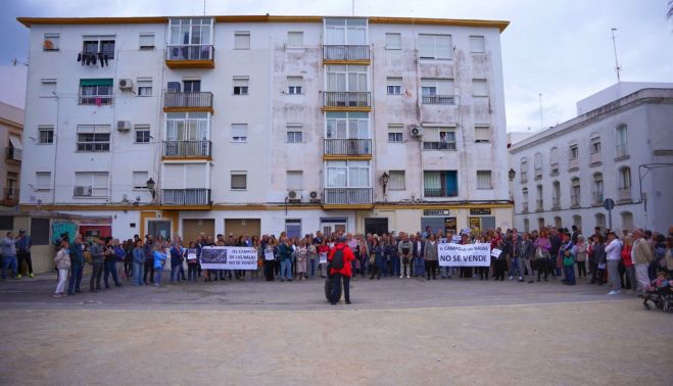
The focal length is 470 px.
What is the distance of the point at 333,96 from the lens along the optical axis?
30984 millimetres

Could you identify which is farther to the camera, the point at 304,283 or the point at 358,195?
the point at 358,195

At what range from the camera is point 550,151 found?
42938 mm

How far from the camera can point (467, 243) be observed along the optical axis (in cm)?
1977

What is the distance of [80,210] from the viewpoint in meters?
30.2

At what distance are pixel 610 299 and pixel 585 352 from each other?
6.68 m

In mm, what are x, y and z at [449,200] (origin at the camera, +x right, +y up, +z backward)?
(7412, -501, -30828)

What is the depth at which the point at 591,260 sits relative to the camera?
17047 mm

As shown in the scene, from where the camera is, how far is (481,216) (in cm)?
3080

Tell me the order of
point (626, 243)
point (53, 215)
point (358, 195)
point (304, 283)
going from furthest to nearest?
point (358, 195)
point (53, 215)
point (304, 283)
point (626, 243)

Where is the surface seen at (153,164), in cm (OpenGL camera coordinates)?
(-1182, 182, -3050)

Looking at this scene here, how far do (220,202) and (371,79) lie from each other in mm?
12872

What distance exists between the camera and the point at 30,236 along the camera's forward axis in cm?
2147

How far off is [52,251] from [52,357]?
719 inches

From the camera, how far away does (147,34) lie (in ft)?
104

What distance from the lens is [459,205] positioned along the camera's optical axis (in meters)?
30.6

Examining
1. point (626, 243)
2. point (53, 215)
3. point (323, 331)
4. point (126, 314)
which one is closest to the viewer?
point (323, 331)

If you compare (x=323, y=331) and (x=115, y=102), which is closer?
(x=323, y=331)

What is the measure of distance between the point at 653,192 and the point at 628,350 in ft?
95.4

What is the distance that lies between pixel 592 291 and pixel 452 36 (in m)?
22.4

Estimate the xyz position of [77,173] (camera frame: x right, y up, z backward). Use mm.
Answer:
(-16951, 1301, -30812)

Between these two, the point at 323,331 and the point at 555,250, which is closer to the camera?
the point at 323,331

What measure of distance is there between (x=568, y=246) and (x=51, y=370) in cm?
1621
